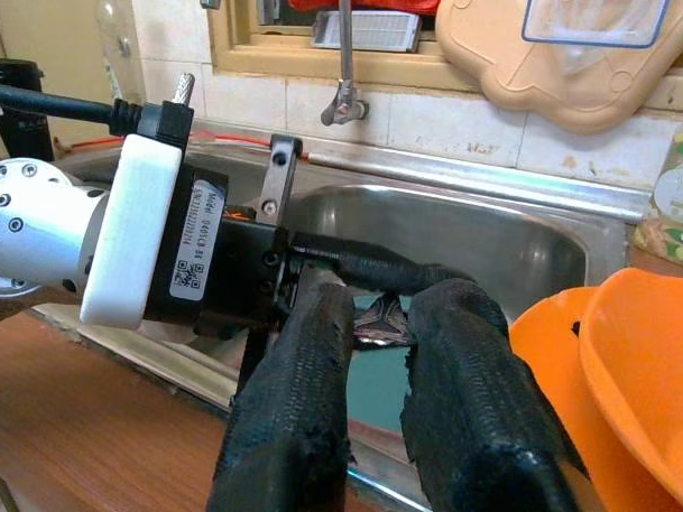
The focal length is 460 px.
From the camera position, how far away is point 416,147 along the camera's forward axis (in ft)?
2.125

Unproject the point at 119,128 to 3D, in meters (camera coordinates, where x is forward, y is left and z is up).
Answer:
(0.132, 0.065, 0.037)

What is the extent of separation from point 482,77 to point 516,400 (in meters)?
0.576

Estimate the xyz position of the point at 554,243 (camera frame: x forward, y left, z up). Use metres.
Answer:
(0.476, -0.226, 0.013)

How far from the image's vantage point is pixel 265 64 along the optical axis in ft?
2.500

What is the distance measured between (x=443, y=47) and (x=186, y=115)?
0.544 metres

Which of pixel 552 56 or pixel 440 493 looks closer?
pixel 440 493

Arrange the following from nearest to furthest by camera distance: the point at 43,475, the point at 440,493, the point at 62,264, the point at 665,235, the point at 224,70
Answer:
the point at 440,493 → the point at 62,264 → the point at 43,475 → the point at 665,235 → the point at 224,70

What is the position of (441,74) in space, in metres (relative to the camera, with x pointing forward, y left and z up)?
(0.606, -0.134, 0.245)

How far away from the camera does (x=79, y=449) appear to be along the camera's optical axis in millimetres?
227

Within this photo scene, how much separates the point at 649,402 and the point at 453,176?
0.418 meters

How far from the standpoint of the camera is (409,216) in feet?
1.914

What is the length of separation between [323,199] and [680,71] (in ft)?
1.382

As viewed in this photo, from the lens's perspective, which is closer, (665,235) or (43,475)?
(43,475)

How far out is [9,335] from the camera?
31.3cm

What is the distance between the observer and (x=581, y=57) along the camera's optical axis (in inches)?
19.14

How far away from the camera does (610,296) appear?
0.228 metres

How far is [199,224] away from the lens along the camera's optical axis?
0.138 m

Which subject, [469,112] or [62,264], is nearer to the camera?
[62,264]

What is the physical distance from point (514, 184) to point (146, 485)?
510mm

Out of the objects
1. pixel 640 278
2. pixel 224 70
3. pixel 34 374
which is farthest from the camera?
pixel 224 70

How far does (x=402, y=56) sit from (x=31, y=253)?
1.930 ft

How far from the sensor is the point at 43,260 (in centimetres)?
16.5
